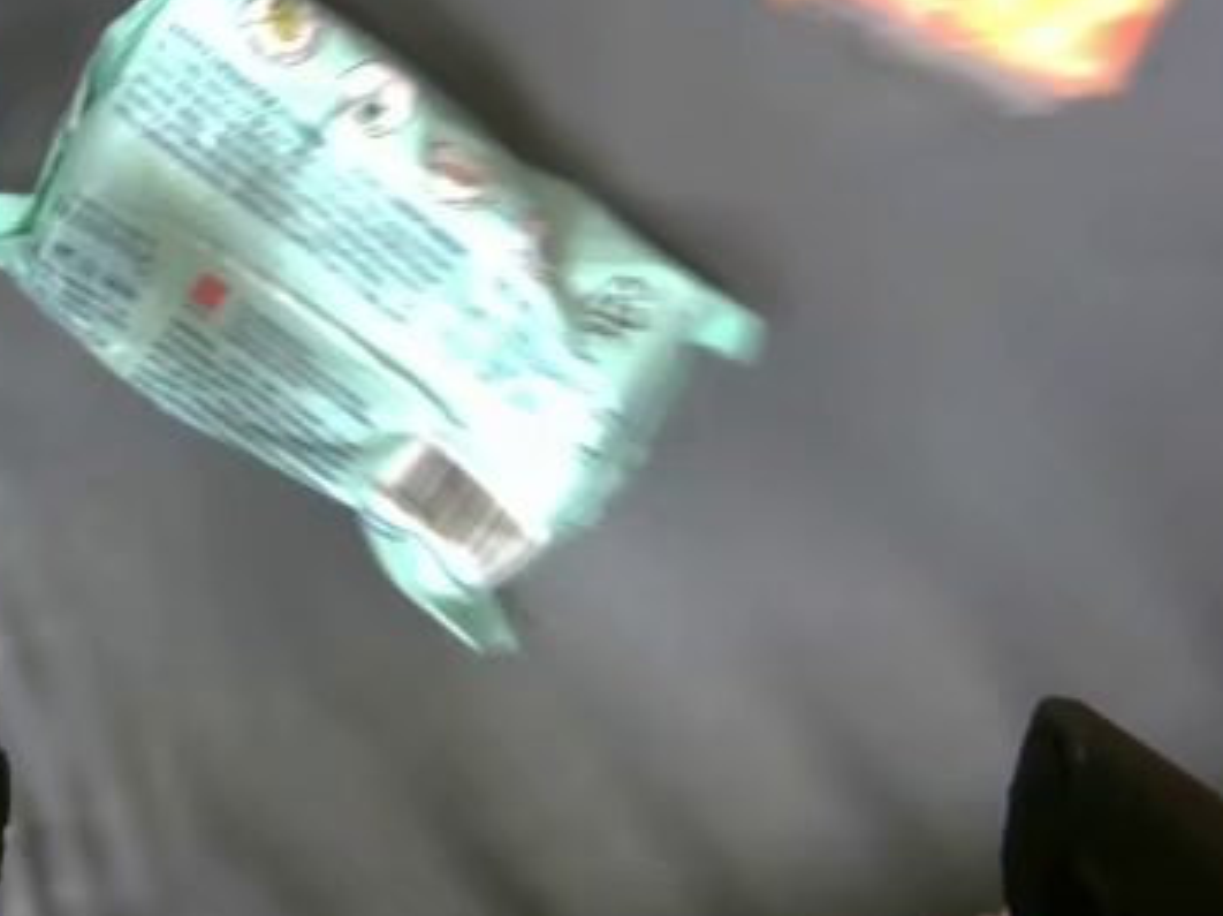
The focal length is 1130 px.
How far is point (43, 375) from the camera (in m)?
0.225
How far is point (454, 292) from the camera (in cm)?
19.4
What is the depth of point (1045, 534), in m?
0.213
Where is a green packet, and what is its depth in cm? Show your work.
Position in the image: (381, 305)
Endpoints: (88, 78), (618, 484)
Size in the image = sqrt((618 - 88)^2 + (484 - 78)^2) = 668 px
Actual size: about 11.6 cm
Distance from the camera = focal length * actual size / size in the image = 1130 * 11.6 / 668 = 19.6 cm
